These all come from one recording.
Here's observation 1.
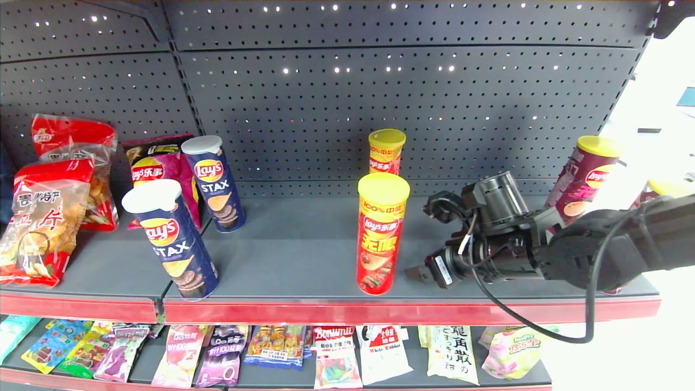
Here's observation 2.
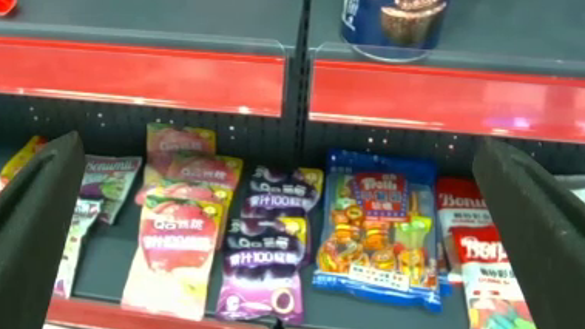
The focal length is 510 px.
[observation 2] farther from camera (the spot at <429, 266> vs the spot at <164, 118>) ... The spot at <164, 118>.
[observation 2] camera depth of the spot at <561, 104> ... 342 millimeters.
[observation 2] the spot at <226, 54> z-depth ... 339 millimeters.
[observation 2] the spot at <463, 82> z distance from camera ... 337 millimeters.
